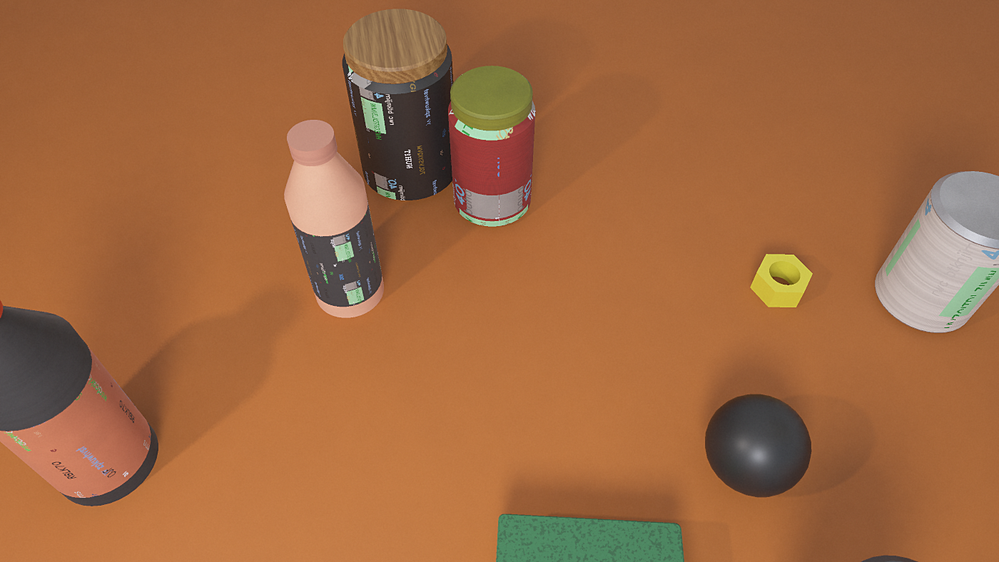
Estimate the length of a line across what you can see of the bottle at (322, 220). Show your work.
Real span ≈ 5.3 cm
Endpoints: (294, 229), (368, 207)
Apparent span = sqrt((368 - 294)^2 + (229 - 207)^2) = 77 px
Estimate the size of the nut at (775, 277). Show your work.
Real span ≈ 3.8 cm
Endpoints: (759, 269), (803, 292)
Apparent span = sqrt((803 - 759)^2 + (292 - 269)^2) = 50 px
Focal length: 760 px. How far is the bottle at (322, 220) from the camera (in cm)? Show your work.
Depth = focal length * real span / apparent span = 760 * 5.3 / 77 = 52.3 cm
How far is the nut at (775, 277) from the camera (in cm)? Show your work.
Depth = focal length * real span / apparent span = 760 * 3.8 / 50 = 57.8 cm
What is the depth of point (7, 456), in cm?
53.5
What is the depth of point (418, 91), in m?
0.587
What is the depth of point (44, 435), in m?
0.435
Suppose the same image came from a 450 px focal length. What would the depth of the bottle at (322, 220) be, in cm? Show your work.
Depth = focal length * real span / apparent span = 450 * 5.3 / 77 = 31.0 cm
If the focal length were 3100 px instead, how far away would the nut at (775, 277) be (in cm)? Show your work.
Depth = focal length * real span / apparent span = 3100 * 3.8 / 50 = 235.6 cm
